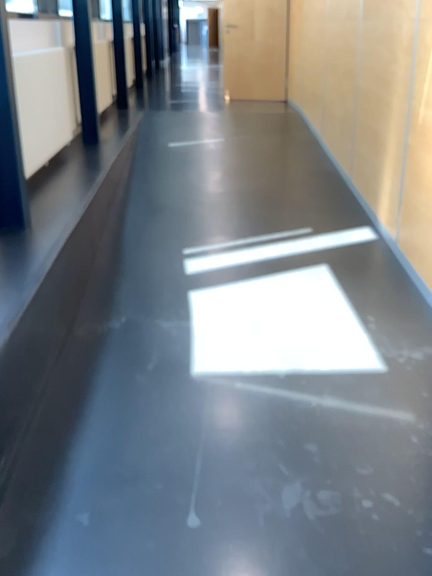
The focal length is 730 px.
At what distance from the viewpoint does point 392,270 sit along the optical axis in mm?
4723

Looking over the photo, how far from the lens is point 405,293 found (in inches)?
172

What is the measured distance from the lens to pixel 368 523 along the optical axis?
234 centimetres

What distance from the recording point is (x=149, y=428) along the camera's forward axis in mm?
2924

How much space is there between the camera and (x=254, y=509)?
7.95ft

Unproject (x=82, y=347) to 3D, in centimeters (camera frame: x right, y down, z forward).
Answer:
(-66, 30, 364)

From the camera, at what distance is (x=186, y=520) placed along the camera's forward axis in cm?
238

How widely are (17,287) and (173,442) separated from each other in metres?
0.96

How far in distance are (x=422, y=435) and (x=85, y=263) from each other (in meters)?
2.36

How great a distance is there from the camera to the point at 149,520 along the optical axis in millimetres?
2379

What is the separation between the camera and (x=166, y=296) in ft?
14.0

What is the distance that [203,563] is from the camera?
2178mm

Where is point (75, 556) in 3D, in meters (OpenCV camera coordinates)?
(-0.43, 0.82, 2.21)

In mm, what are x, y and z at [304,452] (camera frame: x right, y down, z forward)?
(338, 628, 2749)
